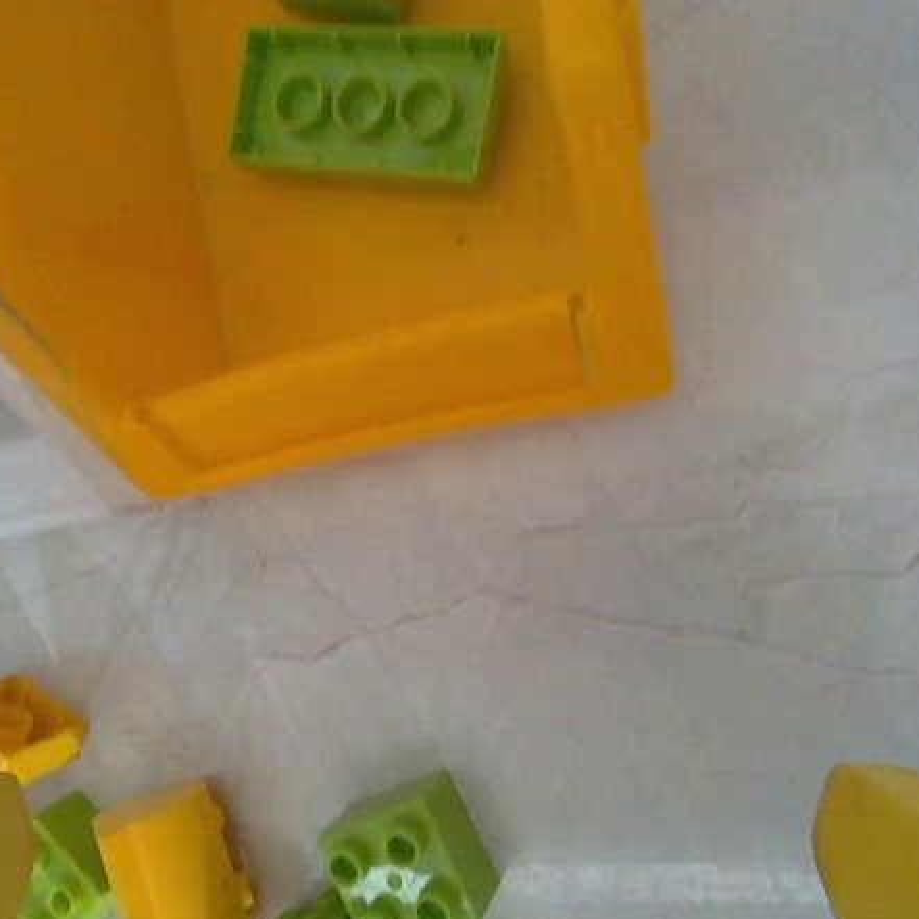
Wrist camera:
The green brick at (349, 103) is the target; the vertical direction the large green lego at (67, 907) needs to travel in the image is up.
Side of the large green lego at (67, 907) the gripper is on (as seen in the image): right
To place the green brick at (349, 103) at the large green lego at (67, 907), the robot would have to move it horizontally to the left in the image.
